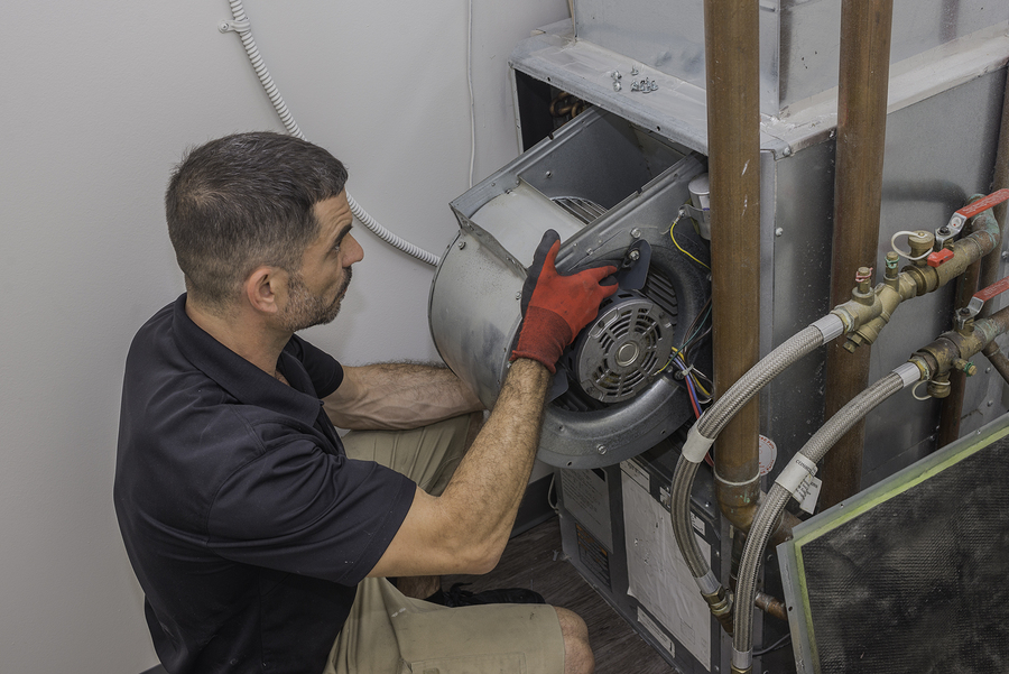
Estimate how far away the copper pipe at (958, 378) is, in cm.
125.0
